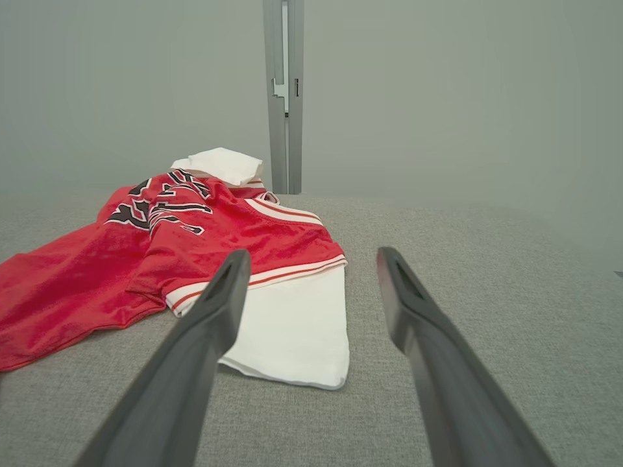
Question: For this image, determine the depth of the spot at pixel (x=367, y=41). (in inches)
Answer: Roughly 25.0 in

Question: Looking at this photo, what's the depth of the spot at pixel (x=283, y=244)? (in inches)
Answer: Roughly 12.9 in

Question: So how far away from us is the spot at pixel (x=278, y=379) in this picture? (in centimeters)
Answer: Roughly 21.3 cm

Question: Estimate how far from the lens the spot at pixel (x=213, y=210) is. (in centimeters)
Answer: Roughly 36.7 cm

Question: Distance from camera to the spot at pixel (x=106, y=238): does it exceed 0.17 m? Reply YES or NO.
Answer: YES

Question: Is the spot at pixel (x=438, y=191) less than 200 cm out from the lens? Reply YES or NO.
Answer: YES

